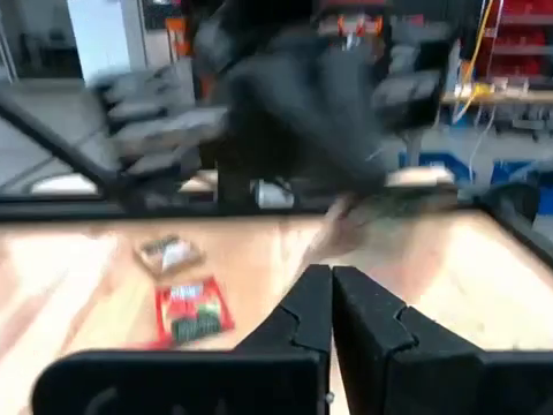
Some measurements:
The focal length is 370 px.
From the viewpoint of this photo, the spot at x=37, y=204 is 0.543 m away.
The z-distance from the camera to the spot at x=347, y=294 is 0.082 m.
The depth of the spot at x=480, y=243 is 0.457 m.
The camera's distance to the spot at x=198, y=346 comes out to 0.318 m.
The distance between the lens and the spot at x=332, y=46 is 0.175 m.
The spot at x=453, y=249 sits deeper in the scene than the spot at x=270, y=96, by 0.292 m.
Between the spot at x=332, y=46 and the spot at x=270, y=96, the distance is 0.046 m.
